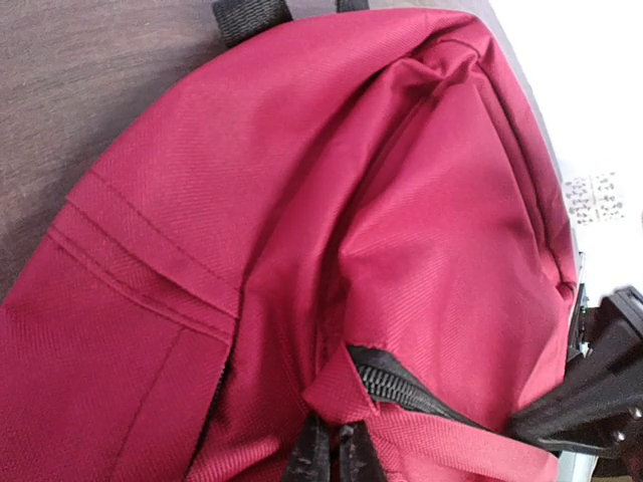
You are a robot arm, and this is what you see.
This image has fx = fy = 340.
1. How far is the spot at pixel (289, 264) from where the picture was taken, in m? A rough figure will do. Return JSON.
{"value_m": 0.11}
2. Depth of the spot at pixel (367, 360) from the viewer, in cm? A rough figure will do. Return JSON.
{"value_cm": 9}
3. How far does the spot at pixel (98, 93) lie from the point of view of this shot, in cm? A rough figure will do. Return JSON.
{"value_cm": 9}
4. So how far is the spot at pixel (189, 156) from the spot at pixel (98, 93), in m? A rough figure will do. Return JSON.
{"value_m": 0.05}
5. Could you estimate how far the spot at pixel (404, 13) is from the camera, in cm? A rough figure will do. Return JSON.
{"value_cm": 13}
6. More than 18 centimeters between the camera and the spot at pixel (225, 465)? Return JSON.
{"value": false}
